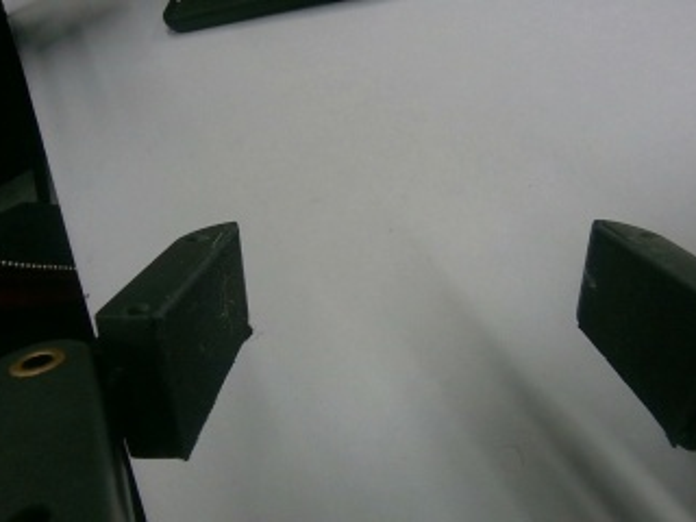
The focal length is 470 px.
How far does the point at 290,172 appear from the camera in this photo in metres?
0.21

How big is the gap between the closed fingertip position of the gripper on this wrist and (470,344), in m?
0.05

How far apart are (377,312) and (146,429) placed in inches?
3.83

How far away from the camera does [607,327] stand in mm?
91

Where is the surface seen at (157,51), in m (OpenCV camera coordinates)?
(-0.121, -0.134, 0.309)

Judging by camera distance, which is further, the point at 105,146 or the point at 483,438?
the point at 105,146

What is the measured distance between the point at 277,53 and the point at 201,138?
0.07 metres

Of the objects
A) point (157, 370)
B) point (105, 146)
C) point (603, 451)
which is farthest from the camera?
point (105, 146)

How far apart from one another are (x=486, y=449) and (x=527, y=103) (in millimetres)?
143

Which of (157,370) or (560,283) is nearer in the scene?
(157,370)

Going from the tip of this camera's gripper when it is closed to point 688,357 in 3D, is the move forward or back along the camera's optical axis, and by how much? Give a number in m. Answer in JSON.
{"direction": "back", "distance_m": 0.042}

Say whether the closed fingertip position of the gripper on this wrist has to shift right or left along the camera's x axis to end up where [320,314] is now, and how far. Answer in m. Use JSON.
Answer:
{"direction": "left", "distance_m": 0.026}

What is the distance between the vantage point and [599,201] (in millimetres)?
162

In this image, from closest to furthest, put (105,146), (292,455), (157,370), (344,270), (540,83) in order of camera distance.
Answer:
(157,370)
(292,455)
(344,270)
(540,83)
(105,146)

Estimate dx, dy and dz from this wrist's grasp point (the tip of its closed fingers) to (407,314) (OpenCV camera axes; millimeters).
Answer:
(4, 12, 49)

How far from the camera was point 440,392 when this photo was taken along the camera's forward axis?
14.3 centimetres

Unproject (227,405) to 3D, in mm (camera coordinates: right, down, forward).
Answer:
(-40, 48, 161)

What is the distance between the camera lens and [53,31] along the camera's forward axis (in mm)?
367

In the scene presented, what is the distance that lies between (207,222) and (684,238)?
18.2 cm

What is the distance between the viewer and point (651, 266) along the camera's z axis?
0.255ft

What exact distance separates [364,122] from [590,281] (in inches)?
5.81

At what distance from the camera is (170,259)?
0.09 meters

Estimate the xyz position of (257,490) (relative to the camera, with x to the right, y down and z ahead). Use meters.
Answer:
(-0.027, 0.069, 0.143)

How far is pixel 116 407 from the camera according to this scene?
0.07 m

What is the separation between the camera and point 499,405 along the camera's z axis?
136 millimetres

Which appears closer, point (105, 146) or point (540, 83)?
point (540, 83)

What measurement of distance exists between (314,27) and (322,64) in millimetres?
39
